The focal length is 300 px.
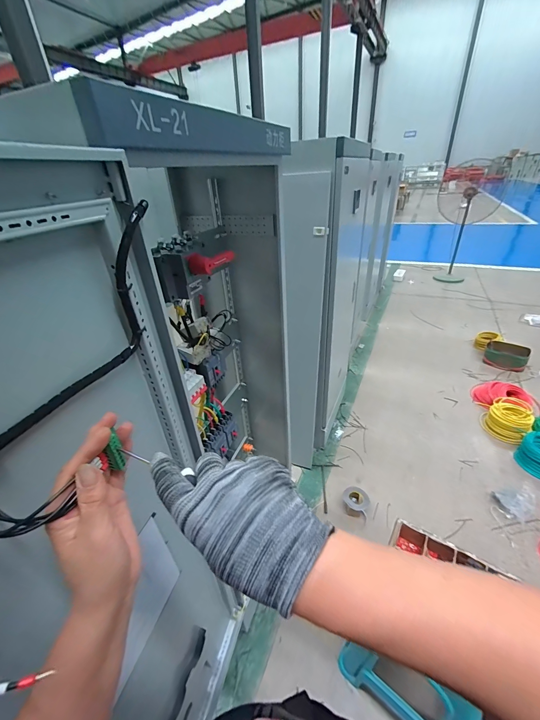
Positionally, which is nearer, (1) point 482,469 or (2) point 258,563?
(2) point 258,563

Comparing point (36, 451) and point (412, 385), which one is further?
point (412, 385)

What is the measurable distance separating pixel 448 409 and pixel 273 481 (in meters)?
2.17

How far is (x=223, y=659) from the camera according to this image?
86.2 cm

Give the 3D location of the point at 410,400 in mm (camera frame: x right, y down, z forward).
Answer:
(993, 283, 2086)

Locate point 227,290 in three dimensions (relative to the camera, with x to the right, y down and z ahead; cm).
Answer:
(-14.8, -24.4, 103.5)

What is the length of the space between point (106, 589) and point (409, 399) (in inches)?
85.05

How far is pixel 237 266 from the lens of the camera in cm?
101.8

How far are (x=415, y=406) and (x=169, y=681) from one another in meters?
1.88

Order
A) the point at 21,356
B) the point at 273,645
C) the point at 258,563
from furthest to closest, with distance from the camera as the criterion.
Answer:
the point at 273,645, the point at 21,356, the point at 258,563

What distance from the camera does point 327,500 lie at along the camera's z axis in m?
1.50

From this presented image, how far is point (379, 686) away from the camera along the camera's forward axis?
0.90 metres

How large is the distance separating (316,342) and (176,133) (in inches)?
41.14

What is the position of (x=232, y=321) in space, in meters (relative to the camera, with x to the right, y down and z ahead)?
(-0.141, -0.144, 1.103)

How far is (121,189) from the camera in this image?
0.36 m

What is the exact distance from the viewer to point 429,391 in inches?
84.90

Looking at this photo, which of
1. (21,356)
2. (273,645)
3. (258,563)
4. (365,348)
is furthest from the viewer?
(365,348)

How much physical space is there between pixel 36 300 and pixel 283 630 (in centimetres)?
135.9

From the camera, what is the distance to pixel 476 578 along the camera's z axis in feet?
0.66

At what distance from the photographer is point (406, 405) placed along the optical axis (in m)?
2.04

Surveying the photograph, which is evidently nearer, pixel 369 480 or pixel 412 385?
pixel 369 480

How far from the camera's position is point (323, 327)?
135.7 cm

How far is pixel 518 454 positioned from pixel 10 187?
7.284 ft
